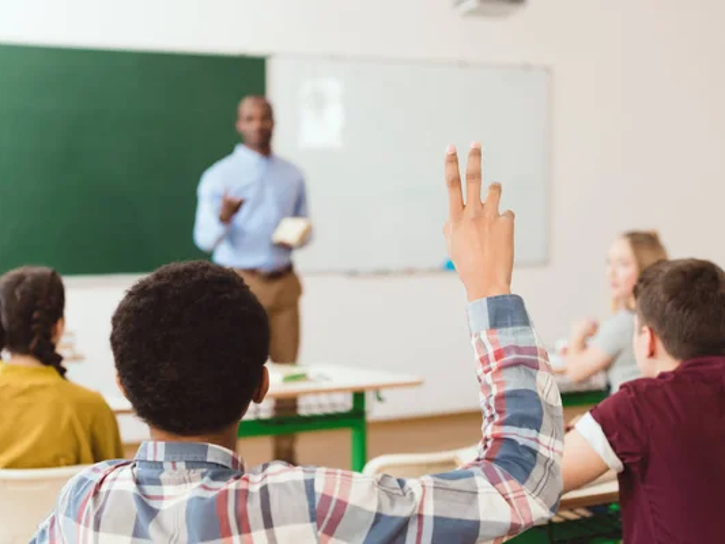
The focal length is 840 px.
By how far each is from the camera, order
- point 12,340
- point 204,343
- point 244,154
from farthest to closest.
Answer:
point 244,154 > point 12,340 > point 204,343

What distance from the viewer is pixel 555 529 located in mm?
1989

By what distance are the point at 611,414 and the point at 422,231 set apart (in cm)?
394

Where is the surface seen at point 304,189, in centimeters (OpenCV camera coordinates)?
(-30, -42, 429)

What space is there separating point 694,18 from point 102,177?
426 cm

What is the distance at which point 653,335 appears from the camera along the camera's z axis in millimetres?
1622

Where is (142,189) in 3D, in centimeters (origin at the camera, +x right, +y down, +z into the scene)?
(-121, -45, 462)

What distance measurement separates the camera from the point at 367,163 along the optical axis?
518 centimetres

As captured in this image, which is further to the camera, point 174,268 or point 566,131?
point 566,131

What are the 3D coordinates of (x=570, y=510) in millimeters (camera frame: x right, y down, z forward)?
(513, 588, 2062)

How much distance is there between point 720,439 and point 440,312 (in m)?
4.03

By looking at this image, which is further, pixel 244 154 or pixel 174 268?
pixel 244 154

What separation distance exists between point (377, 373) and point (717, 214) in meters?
3.92

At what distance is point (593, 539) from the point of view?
2.01 metres

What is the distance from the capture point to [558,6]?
18.3 feet

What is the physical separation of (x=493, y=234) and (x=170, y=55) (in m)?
4.19

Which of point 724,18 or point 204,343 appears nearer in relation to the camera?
point 204,343

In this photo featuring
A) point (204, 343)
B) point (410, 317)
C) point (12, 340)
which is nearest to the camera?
point (204, 343)

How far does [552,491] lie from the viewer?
77cm

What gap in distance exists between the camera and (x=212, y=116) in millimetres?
4742

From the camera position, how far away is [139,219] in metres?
4.63

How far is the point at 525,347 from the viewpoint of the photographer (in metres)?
0.78

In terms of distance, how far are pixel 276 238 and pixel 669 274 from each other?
2.57m
